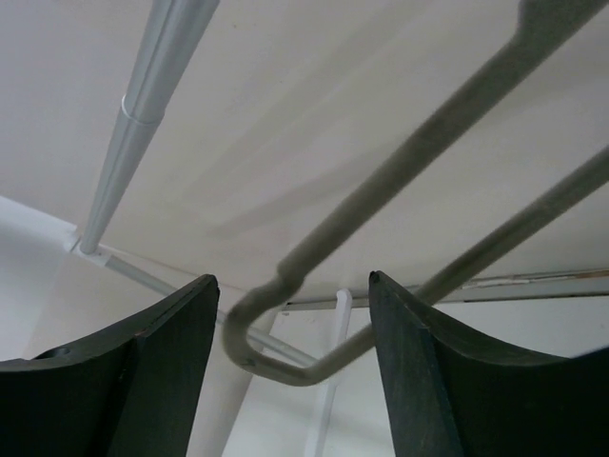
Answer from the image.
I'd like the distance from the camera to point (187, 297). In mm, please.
113 mm

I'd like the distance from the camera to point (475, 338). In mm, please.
81 mm

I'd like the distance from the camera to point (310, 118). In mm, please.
381 mm

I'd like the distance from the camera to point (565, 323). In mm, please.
473 mm

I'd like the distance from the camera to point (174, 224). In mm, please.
740 mm

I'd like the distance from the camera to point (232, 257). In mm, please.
830 mm

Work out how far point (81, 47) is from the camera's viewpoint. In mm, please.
383 mm

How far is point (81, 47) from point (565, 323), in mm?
646 mm

